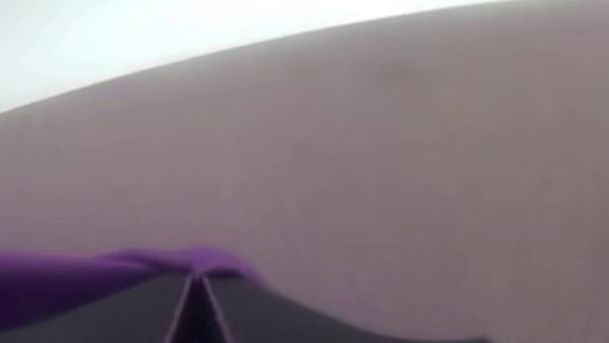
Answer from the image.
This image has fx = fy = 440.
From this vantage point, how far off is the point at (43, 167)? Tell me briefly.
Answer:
In this image, the depth of the point at (43, 167) is roughly 0.287 m.
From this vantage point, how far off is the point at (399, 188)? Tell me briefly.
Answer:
In this image, the depth of the point at (399, 188) is roughly 0.209 m.
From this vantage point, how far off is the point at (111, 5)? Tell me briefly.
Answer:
In this image, the depth of the point at (111, 5) is roughly 0.379 m.
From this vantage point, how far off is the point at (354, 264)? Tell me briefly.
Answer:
In this image, the depth of the point at (354, 264) is roughly 0.202 m.
